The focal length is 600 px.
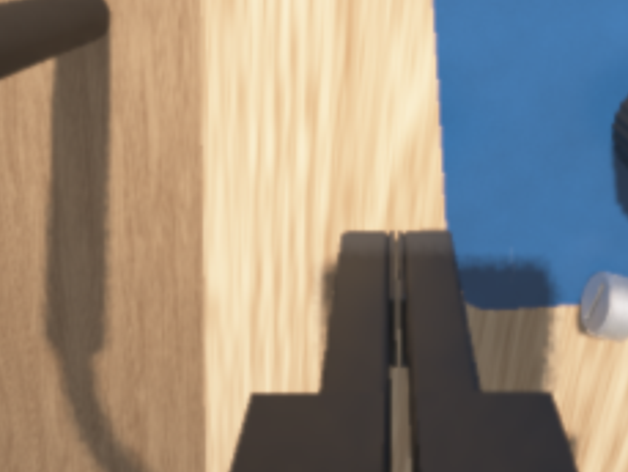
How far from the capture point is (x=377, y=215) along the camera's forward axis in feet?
0.597

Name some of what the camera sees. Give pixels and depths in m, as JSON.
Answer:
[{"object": "bolt", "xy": [626, 311], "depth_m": 0.169}]

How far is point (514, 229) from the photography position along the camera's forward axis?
179 millimetres

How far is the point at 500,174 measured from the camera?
0.171m

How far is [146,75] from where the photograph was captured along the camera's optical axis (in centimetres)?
100.5

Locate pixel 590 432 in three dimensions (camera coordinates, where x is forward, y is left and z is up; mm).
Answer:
(214, -96, -66)

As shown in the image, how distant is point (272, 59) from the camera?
0.161 m

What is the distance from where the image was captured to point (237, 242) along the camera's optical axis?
0.627 feet

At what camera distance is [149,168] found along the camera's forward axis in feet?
3.577

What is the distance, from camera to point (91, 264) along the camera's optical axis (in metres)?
1.201

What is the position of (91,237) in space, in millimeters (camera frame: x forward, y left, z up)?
(1171, 406, 7)
